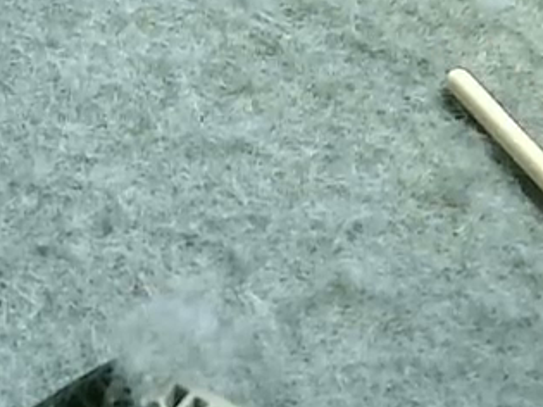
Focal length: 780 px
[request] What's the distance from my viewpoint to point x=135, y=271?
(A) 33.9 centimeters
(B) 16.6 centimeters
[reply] B
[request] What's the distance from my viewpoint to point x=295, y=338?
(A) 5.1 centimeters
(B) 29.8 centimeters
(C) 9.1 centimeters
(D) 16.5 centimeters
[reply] D
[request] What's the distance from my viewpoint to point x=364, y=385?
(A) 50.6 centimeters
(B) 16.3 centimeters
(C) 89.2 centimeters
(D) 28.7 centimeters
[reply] B
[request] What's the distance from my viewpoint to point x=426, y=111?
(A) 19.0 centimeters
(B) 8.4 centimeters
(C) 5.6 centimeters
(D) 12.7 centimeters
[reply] A
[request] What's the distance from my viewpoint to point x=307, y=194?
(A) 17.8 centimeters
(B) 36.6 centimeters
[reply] A
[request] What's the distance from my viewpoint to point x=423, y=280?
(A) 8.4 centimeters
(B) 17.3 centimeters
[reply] B
